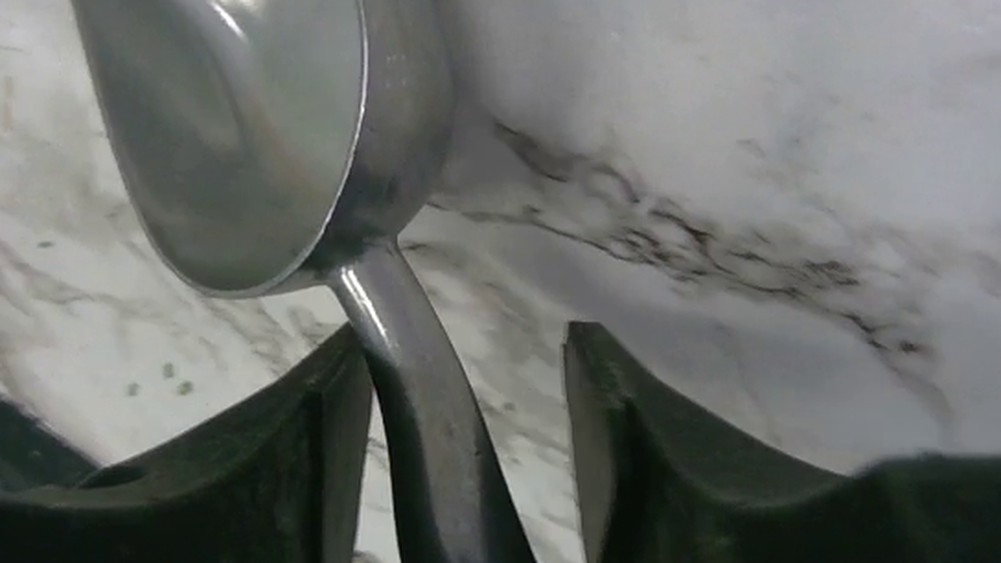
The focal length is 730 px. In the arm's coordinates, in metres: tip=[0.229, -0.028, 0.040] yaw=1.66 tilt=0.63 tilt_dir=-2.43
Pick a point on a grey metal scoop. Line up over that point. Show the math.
Grey metal scoop: at (265, 48)
Spot straight below the gripper: (470, 333)
Offset right in the image ≈ -0.033 m
Offset up in the image ≈ 0.057 m
Image right, in the arm's axes = (cos(yaw), sin(yaw)) = (cos(1.66), sin(1.66)) = (-0.089, 0.996)
Image up, in the arm's axes = (-sin(yaw), cos(yaw)) = (-0.996, -0.089)
Move = offset right × image right + offset up × image up = -0.033 × (-0.089, 0.996) + 0.057 × (-0.996, -0.089) = (-0.054, -0.038) m
New position = tip + move = (0.229, -0.028) + (-0.054, -0.038) = (0.175, -0.066) m
Distance to move = √((-0.054)² + (-0.038)²) = 0.066 m
Lined up before moving (within 0.02 m)? 0.066 ≥ 0.02, so no
